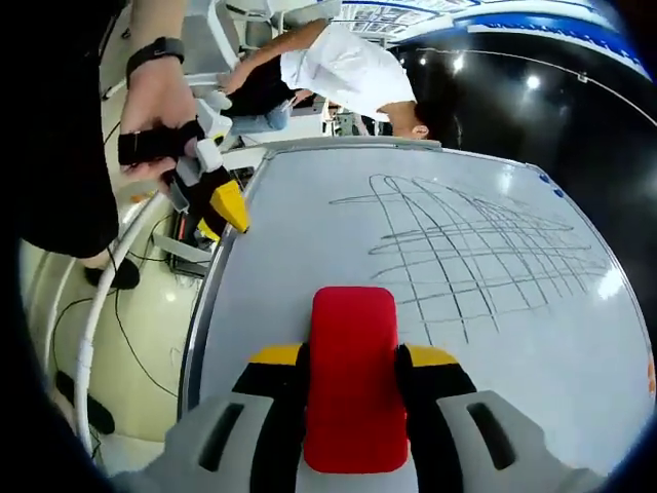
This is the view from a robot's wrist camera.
Which sits in front relative to the camera, the spot at column 423, row 248 or the spot at column 327, row 189? spot at column 423, row 248
What distance is the white whiteboard at pixel column 308, row 257 from the camera at (cm)? 17.5
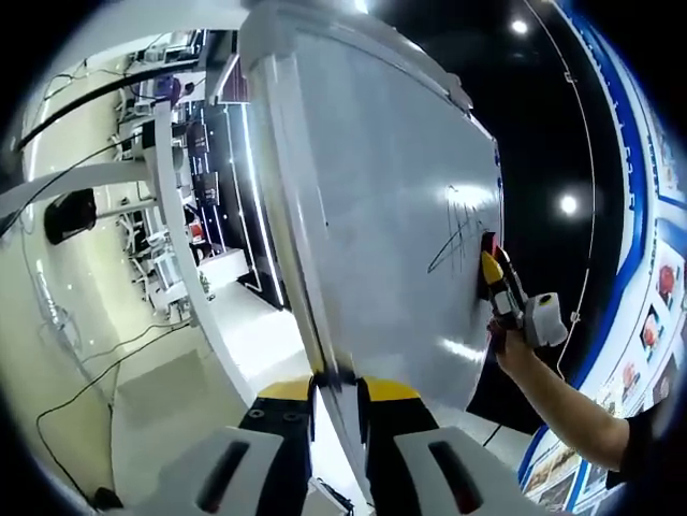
Which sits in front relative to the camera, the spot at column 404, row 157 or the spot at column 284, row 127? spot at column 284, row 127
What distance is the whiteboard at pixel column 376, row 215 from the camera at (cm)? 11.0
